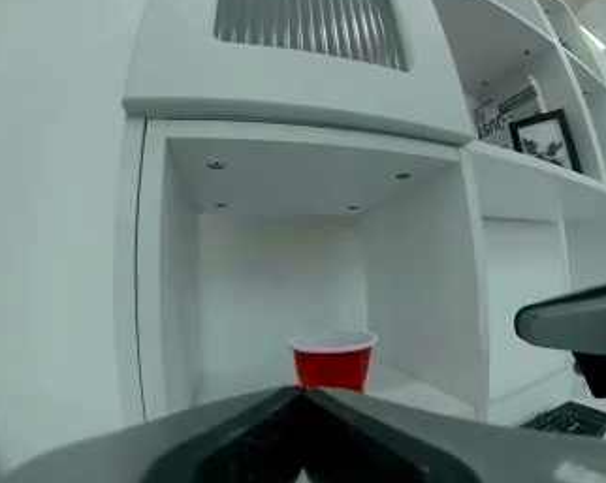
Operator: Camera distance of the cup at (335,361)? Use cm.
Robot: 19.2 cm
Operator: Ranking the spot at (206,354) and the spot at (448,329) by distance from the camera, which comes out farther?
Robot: The spot at (206,354)
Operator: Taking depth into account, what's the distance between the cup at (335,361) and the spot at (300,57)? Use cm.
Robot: 23.1 cm
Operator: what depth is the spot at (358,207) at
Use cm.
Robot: 39.2 cm
